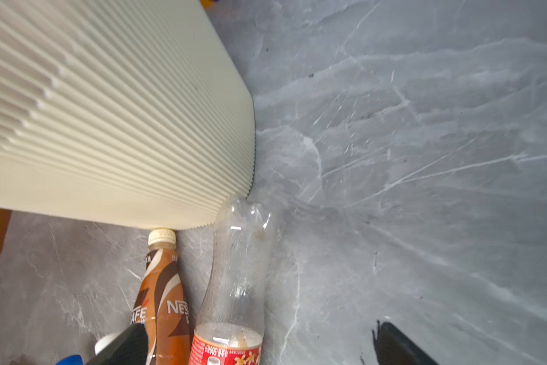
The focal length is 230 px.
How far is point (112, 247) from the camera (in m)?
0.368
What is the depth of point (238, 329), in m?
0.192
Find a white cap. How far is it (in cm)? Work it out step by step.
Pixel: (161, 234)
Endpoints: (148, 237), (175, 236)
Span in pixels = sqrt((175 - 148)^2 + (237 - 236)^2) = 27 px
Actual span: about 3.2 cm
Distance from the camera = focal length * actual span / span in pixels = 230 * 3.2 / 27 = 27.3 cm
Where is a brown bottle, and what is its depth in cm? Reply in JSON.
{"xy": [161, 306], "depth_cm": 23.6}
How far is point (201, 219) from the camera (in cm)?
27.3
